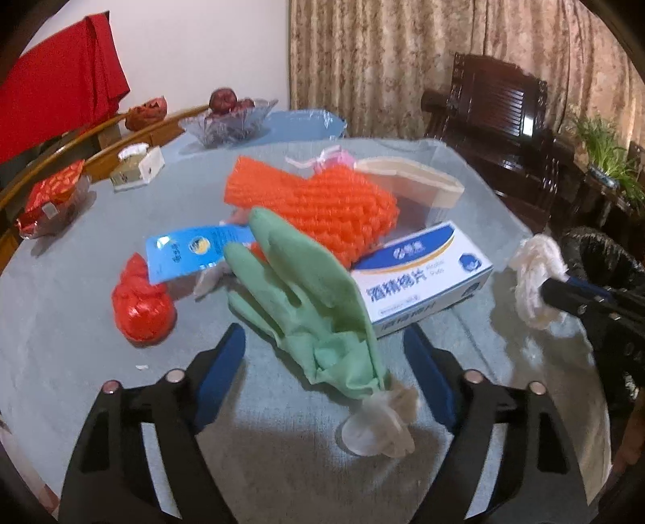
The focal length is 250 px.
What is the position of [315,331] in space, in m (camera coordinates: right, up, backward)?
(-0.005, -0.037, -0.134)

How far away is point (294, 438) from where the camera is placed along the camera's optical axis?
0.371 ft

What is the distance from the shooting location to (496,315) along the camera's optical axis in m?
0.162

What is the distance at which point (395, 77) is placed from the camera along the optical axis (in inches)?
61.42

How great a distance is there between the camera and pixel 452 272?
0.151 metres

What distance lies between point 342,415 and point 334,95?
242.5 cm

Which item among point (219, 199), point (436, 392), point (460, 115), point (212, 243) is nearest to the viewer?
point (436, 392)

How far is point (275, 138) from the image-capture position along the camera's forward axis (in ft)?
1.807

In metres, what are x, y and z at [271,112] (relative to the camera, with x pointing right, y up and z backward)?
(-0.223, 0.629, -0.873)

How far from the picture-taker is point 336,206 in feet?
0.495

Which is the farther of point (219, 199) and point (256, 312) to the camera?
point (219, 199)

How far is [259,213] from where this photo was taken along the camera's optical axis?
0.138 metres

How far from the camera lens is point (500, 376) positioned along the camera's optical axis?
0.413ft

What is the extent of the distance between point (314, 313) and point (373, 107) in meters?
2.245

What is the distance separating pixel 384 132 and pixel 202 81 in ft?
5.208

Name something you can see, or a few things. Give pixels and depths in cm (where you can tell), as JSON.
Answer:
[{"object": "orange foam net", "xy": [319, 210]}, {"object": "blue-and-white box", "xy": [423, 278], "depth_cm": 15.0}, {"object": "green glove", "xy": [306, 298], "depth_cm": 13.2}]

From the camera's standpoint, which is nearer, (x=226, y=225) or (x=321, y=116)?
(x=226, y=225)

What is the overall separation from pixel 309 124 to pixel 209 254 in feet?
2.063
